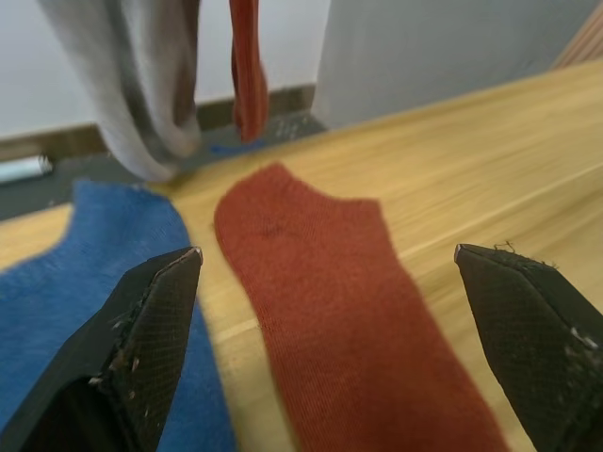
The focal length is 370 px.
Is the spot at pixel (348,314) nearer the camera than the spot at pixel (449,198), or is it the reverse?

The spot at pixel (348,314).

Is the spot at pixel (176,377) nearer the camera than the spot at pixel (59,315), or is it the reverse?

The spot at pixel (176,377).

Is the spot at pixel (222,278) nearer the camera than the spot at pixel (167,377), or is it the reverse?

The spot at pixel (167,377).

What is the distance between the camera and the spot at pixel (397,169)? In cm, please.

25 centimetres.

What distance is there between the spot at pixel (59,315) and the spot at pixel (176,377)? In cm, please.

10 centimetres.

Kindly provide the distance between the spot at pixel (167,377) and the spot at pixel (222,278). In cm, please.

11 centimetres.

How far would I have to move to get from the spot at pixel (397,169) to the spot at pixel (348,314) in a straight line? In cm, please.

12 centimetres.

